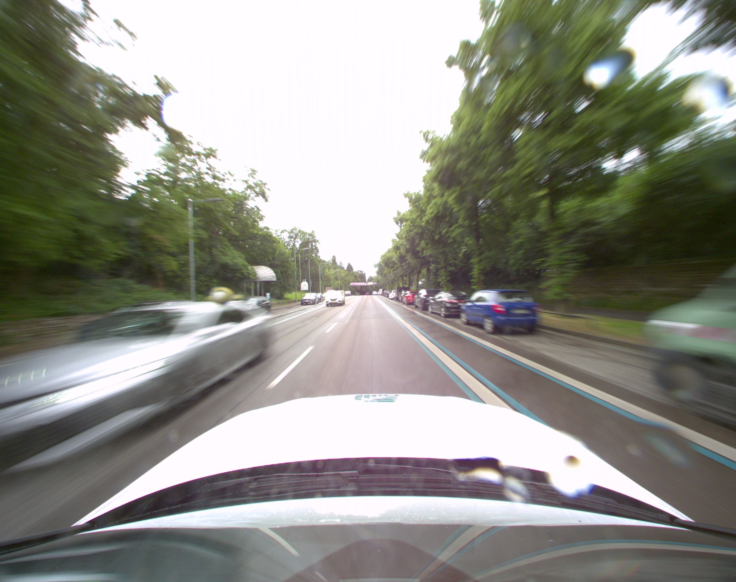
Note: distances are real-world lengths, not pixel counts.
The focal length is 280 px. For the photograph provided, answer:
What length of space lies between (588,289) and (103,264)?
28951 millimetres

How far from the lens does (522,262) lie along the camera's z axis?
22059 millimetres

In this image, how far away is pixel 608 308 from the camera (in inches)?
512

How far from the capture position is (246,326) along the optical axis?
5.56 m

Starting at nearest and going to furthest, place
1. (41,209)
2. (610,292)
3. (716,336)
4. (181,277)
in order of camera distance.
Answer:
1. (716,336)
2. (41,209)
3. (610,292)
4. (181,277)

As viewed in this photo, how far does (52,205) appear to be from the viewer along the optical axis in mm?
6886

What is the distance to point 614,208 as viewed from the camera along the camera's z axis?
620 inches

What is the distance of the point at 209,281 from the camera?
23777mm

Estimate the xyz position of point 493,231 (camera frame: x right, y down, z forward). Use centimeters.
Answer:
(751, -360, 1725)

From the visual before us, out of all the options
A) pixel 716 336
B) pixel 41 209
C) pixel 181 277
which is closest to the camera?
pixel 716 336

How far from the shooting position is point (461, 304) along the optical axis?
14307 mm

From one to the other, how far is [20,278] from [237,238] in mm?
22806

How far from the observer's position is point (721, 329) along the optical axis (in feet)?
9.75

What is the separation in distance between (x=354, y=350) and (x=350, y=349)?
22 cm

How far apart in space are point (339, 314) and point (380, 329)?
317 inches

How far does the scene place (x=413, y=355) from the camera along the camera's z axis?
637 centimetres

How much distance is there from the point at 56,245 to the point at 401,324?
13047 millimetres

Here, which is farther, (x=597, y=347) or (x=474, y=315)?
(x=474, y=315)

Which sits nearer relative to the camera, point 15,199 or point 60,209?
point 15,199

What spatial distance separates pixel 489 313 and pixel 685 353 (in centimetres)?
596

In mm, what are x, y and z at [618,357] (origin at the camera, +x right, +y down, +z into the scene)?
(5289, 1441, 5950)

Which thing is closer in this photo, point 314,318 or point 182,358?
point 182,358

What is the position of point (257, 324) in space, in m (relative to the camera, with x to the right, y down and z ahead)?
(-2.54, 0.77, 6.05)
